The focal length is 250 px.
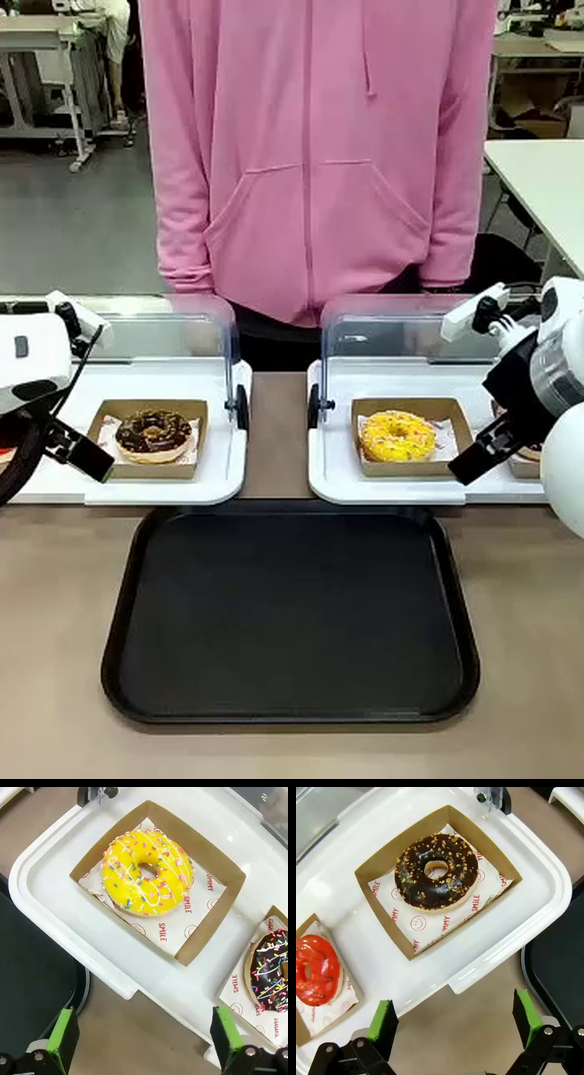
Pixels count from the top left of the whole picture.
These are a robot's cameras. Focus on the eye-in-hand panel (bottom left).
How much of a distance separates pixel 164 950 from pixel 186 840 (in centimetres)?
13.0

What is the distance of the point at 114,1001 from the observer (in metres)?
0.248

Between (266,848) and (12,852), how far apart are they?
33.8cm

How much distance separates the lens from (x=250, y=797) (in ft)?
0.964

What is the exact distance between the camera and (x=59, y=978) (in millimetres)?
242

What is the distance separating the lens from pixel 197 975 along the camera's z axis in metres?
0.266

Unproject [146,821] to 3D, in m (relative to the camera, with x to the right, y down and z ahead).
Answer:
(0.004, -0.130, 0.279)

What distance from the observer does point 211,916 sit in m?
0.267

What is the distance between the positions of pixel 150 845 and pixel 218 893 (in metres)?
0.100

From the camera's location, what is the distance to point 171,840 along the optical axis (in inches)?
9.95

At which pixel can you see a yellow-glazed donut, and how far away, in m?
(148,871), 0.262 m

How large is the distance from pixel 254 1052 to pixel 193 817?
11.73 inches

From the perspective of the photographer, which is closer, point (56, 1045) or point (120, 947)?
point (56, 1045)

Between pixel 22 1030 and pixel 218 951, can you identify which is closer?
pixel 22 1030

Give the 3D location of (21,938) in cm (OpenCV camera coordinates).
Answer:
(-12.8, 0.8, 24.2)

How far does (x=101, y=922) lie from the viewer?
257 mm

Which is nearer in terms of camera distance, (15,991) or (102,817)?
(15,991)

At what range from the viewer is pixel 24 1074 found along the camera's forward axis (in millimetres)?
79
